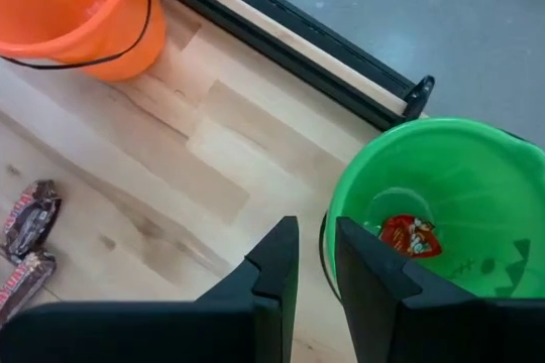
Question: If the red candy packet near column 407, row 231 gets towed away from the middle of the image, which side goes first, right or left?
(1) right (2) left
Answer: (1) right

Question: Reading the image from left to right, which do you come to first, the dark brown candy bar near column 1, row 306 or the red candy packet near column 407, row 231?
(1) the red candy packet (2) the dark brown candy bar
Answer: (2) the dark brown candy bar

